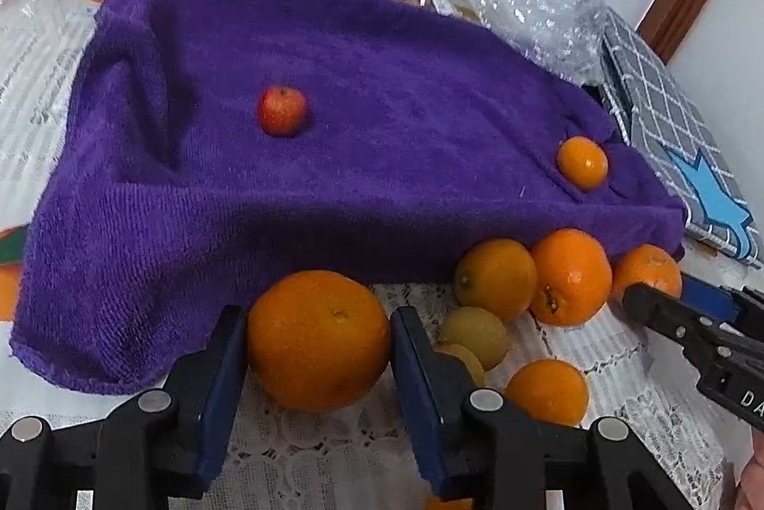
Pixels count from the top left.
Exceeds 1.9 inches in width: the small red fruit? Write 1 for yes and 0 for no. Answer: 0
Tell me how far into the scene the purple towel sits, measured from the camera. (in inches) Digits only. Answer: 4.6
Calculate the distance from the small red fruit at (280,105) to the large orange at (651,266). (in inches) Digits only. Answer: 8.0
